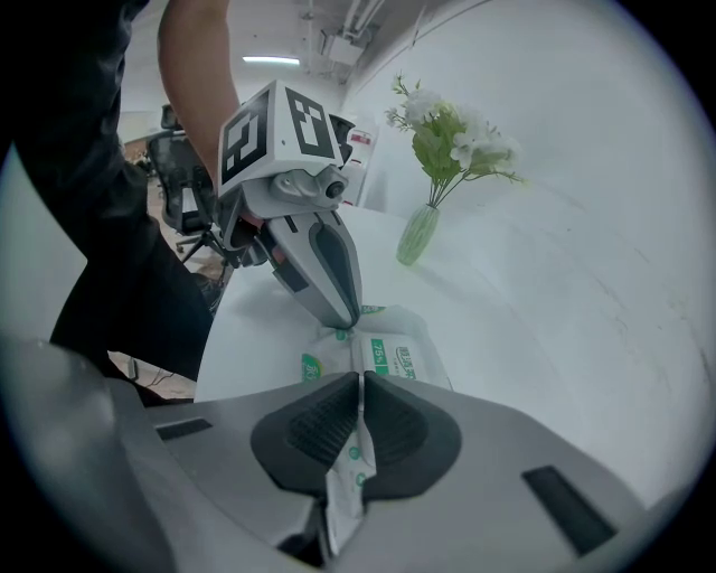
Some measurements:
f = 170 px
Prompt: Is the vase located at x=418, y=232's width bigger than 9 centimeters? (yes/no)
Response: No

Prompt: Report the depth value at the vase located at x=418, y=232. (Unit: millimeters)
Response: 323 millimeters

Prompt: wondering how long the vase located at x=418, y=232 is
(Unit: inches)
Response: 5.3 inches

